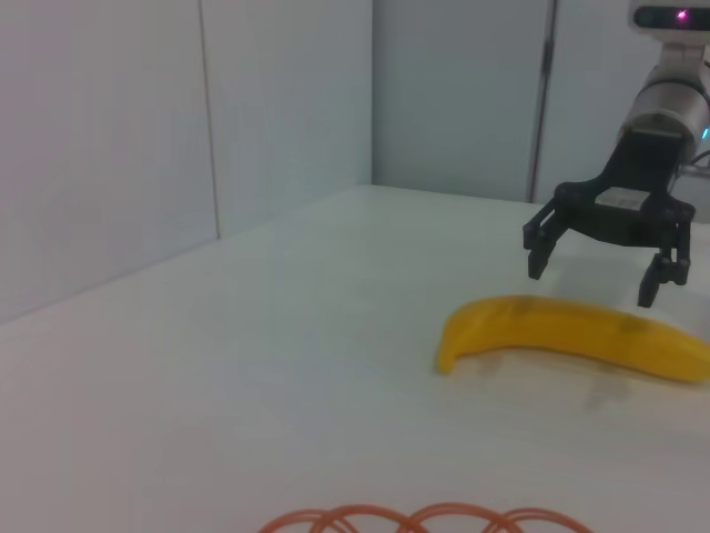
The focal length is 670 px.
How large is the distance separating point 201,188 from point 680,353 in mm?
520

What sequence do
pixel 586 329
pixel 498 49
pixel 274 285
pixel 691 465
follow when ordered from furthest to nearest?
1. pixel 498 49
2. pixel 274 285
3. pixel 586 329
4. pixel 691 465

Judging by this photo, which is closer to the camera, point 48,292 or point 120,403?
point 120,403

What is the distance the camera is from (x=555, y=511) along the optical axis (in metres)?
0.35

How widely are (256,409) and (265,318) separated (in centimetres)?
15.0

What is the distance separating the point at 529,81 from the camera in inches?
38.41

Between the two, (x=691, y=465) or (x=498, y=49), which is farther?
(x=498, y=49)

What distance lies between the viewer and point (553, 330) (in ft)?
1.68

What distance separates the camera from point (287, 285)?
2.196 feet

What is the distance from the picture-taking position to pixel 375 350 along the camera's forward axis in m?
0.53

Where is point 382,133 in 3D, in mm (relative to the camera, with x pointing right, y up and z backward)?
(57, 225, -1118)

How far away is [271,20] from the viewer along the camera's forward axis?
829mm

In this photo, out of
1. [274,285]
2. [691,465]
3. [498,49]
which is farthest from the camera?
[498,49]

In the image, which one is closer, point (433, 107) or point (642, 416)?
point (642, 416)

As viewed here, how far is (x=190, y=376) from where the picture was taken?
49.6 cm

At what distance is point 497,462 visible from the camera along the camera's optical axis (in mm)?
394

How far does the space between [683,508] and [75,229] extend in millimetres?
535

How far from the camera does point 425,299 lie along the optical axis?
0.63 metres

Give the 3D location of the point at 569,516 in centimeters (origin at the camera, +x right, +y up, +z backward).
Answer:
(11.4, -12.7, -35.1)

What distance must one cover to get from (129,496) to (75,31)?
16.38 inches

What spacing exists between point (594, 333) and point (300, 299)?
0.863 feet

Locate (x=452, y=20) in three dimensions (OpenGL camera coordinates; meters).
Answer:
(0.154, 0.368, -1.005)

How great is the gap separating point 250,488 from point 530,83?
78.2cm
